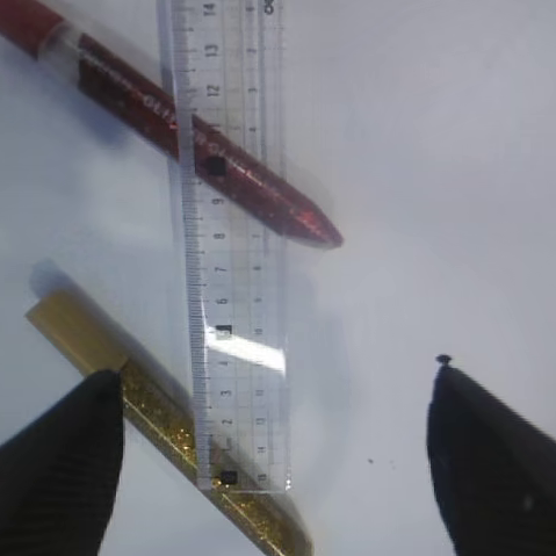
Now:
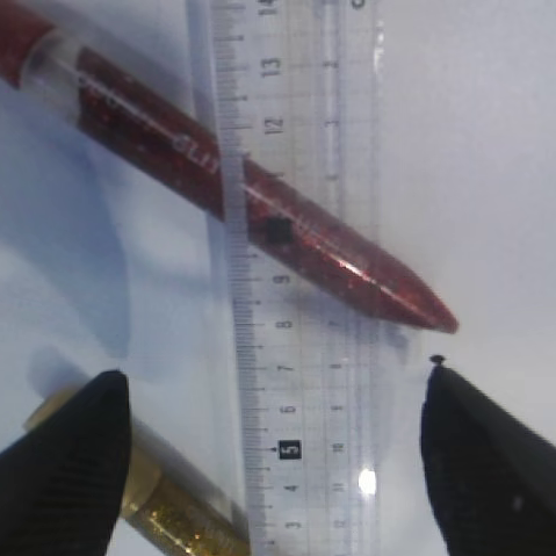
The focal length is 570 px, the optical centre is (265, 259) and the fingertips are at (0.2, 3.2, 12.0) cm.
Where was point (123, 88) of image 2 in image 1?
[109, 62]
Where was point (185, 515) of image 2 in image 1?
[145, 390]
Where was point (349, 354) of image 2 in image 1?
[267, 260]
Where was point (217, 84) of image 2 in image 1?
[174, 60]
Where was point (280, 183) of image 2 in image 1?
[217, 132]
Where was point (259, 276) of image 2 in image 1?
[202, 199]
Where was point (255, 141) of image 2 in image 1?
[201, 100]
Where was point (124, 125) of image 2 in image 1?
[110, 88]
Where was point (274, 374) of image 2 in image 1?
[212, 273]
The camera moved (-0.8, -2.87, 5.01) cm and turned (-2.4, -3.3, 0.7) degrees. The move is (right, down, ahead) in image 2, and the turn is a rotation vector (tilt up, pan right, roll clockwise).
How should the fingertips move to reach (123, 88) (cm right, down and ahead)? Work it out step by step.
Match in image 1: (109, 62)
Lens distortion: small
Corrected for the turn = (109, 62) rotated by (2.4, 3.3, -0.7) degrees = (139, 40)
Shift in y = 40 - 88 = -48 px
Pixels from centre = 40 - 259 = -219 px
Depth = (focal length · move down - pixels from centre · move ahead) / shift = (570 · (-2.87) - (-219) · 5.01) / (-48) = (-1635.9 - (-1097.19)) / (-48) = -538.71 / (-48) = 11.2 cm
Right of the camera = (x - centre x) · depth / focal length = (123 - 265) · 11.2 / 570 = -2.8 cm
Down from the camera = (y - centre y) · depth / focal length = (88 - 259) · 11.2 / 570 = -3.4 cm
Offset = (right, down, depth) - fingertips = (-2.8, -3.4, 11.2) - (0.2, 3.2, 12.0) = (-3.0, -6.6, -0.8) cm
Between the fingers? no
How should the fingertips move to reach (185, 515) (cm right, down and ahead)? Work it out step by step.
Match in image 1: (145, 390)
Lens distortion: small
Corrected for the turn = (145, 390) rotated by (2.4, 3.3, -0.7) degrees = (181, 365)
Shift in y = 365 - 515 = -150 px
Pixels from centre = 365 - 259 = 106 px
Depth = (focal length · move down - pixels from centre · move ahead) / shift = (570 · (-2.87) - 106 · 5.01) / (-150) = (-1635.9 - 531.06) / (-150) = -2166.96 / (-150) = 14.4 cm
Right of the camera = (x - centre x) · depth / focal length = (185 - 265) · 14.4 / 570 = -2.0 cm
Down from the camera = (y - centre y) · depth / focal length = (515 - 259) · 14.4 / 570 = 6.5 cm
Offset = (right, down, depth) - fingertips = (-2.0, 6.5, 14.4) - (0.2, 3.2, 12.0) = (-2.2, 3.3, 2.4) cm
Between the fingers? no
